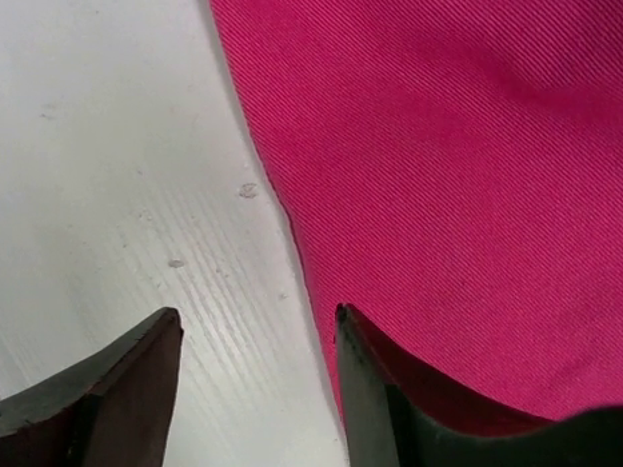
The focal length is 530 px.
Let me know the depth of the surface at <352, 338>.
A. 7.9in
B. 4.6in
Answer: B. 4.6in
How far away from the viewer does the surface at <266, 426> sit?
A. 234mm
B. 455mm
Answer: A. 234mm
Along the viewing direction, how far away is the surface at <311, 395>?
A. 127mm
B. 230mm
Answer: B. 230mm
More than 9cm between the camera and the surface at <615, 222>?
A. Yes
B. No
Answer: A. Yes
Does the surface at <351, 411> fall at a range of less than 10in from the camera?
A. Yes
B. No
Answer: A. Yes
